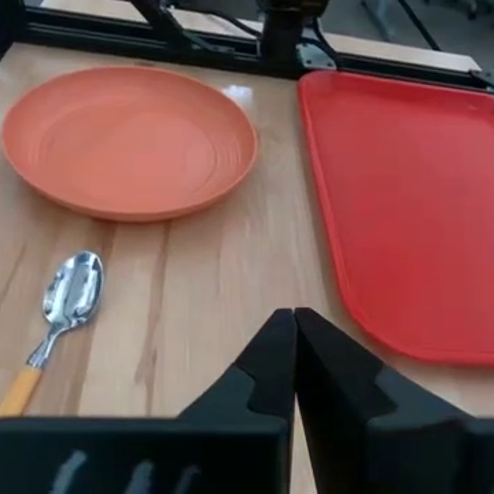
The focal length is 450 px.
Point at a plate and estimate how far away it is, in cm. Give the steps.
Position in the image: (131, 143)
Endpoints: (1, 135), (256, 152)
Apparent size = √((256 - 1)² + (152 - 135)²) = 256 px
Actual size ≈ 23.7 cm
Depth = focal length × actual size / apparent size = 450 × 23.7 / 256 = 41.7 cm
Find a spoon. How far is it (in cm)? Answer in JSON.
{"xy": [73, 292], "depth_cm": 32.4}
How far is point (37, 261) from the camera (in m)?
0.351
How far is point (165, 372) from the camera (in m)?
0.308
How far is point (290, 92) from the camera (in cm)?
59.6
